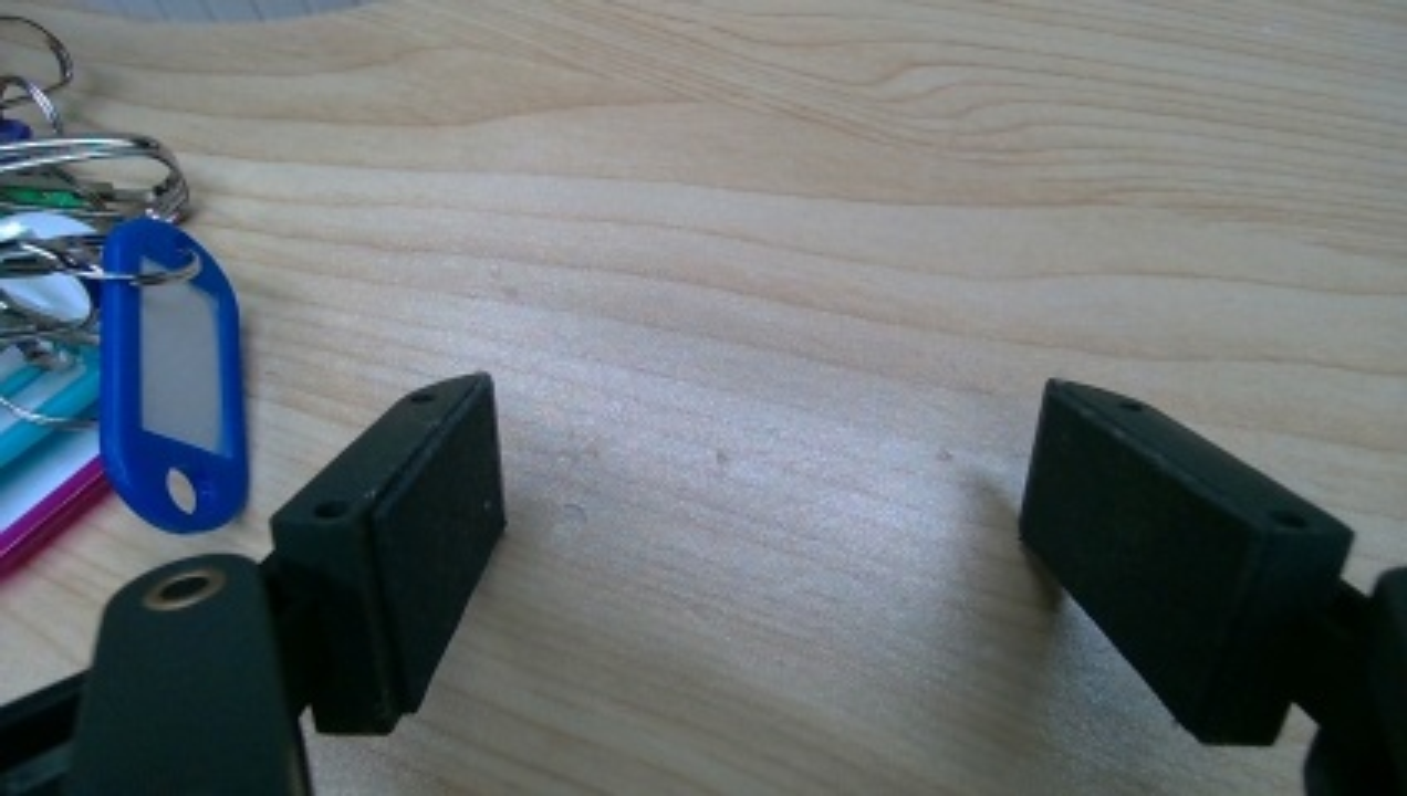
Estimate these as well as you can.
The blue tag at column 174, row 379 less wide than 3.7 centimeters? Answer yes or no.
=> Yes
